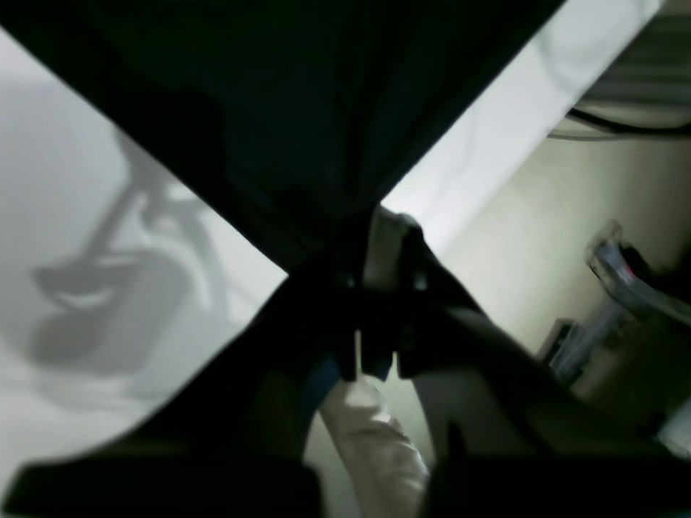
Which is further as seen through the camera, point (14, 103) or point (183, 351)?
point (183, 351)

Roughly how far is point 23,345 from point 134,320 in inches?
2.18

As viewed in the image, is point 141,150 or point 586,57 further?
point 586,57

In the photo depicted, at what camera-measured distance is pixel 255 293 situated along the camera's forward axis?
271mm

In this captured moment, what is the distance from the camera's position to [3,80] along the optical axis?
0.593 ft

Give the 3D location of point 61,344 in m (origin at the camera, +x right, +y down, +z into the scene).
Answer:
(-0.163, 0.049, 0.235)

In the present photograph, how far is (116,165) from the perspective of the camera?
0.689ft

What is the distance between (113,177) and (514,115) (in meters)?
0.27

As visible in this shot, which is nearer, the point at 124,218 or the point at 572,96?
the point at 124,218

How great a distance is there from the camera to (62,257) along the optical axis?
21.7 centimetres

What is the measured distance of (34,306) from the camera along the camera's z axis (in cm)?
22.2

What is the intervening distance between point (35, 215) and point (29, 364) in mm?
90

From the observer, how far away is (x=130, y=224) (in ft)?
0.73

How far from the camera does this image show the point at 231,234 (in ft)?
0.81

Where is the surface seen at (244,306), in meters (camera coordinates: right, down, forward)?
(-0.068, 0.033, 0.273)

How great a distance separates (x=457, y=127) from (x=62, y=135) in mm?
235

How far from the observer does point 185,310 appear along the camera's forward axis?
25.7 centimetres

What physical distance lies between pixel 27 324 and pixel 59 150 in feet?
0.33

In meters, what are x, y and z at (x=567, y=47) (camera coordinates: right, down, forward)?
(0.169, -0.161, 0.286)

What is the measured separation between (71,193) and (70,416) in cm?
14.4

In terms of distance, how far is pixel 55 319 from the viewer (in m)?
0.23
